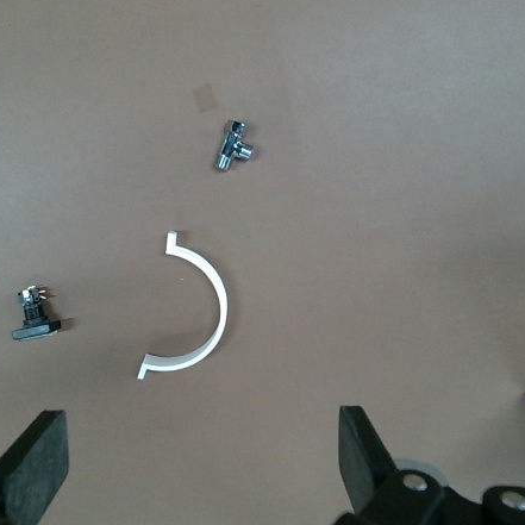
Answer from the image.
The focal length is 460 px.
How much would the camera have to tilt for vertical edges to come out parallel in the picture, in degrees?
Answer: 78
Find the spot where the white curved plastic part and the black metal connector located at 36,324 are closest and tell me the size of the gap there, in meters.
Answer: 0.11
